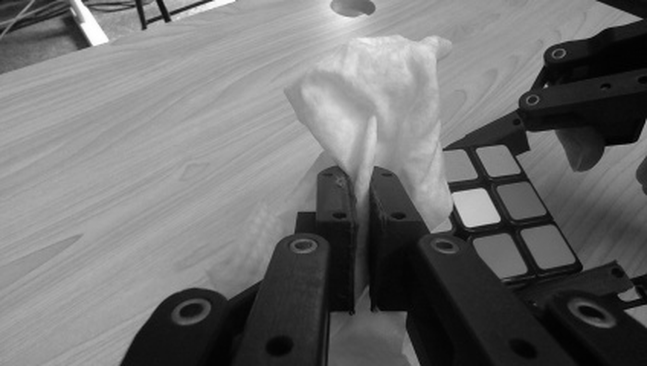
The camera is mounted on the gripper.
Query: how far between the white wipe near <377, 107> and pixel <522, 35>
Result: 33.7 centimeters
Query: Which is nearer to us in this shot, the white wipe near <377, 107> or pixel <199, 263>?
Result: the white wipe near <377, 107>
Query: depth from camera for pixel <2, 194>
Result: 20.7 centimeters
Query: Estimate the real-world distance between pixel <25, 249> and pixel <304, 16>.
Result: 30.7 centimeters
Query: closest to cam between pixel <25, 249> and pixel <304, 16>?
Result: pixel <25, 249>
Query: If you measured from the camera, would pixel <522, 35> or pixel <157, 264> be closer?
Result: pixel <157, 264>
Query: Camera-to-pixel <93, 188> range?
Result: 21.2 centimeters
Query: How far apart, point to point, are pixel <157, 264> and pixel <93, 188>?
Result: 7.6 centimeters
